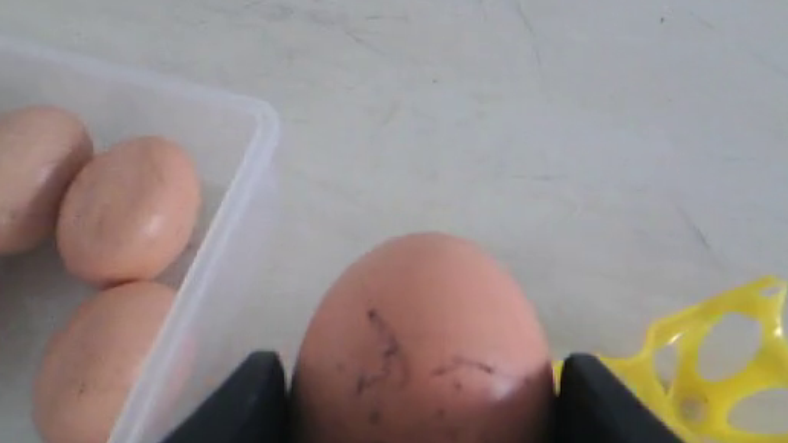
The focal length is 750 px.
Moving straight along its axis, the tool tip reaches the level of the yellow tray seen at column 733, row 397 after 11.4 centimeters.
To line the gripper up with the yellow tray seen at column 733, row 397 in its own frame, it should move 10.5 centimeters right and 7.8 centimeters down.
